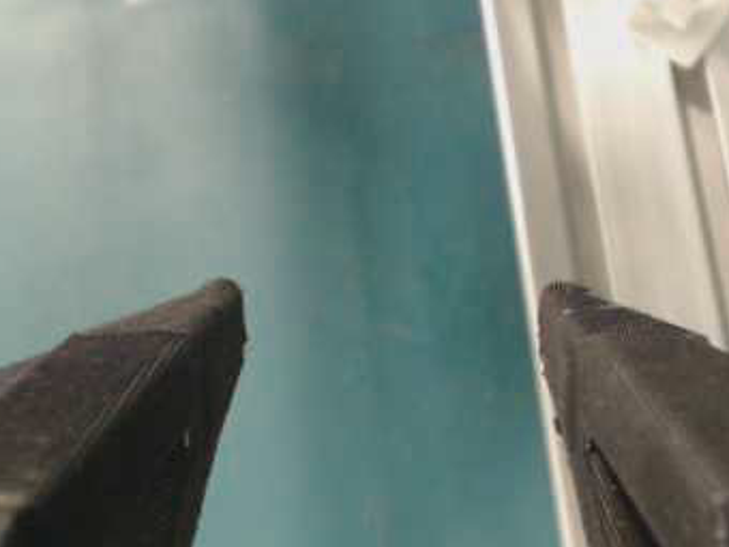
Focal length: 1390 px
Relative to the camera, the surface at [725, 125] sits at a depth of 31.8 centimetres.
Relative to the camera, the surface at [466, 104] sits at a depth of 34.8 centimetres.
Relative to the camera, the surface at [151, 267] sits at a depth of 34.6 centimetres.
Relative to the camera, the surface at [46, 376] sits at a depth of 11.5 centimetres.
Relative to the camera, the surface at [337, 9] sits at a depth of 36.3 centimetres.
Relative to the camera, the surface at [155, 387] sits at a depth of 12.0 centimetres.
